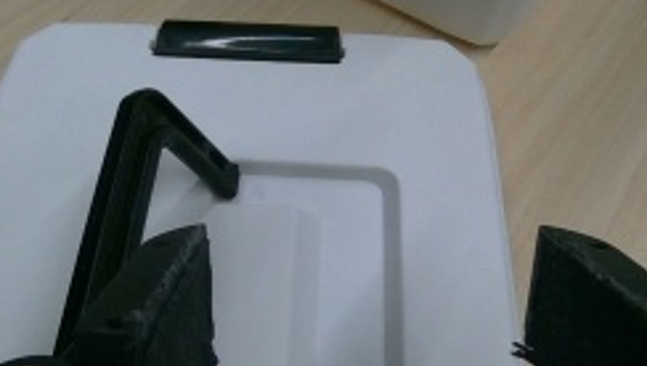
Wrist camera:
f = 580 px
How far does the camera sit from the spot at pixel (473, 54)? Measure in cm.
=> 25.6 centimetres
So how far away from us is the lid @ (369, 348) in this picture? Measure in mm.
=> 160 millimetres
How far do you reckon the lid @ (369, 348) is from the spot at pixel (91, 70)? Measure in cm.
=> 13.7 centimetres
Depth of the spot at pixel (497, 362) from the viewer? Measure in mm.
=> 156 millimetres
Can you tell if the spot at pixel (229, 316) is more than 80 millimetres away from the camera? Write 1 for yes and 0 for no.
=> 1
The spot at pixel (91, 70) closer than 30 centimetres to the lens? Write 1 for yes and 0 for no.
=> 1
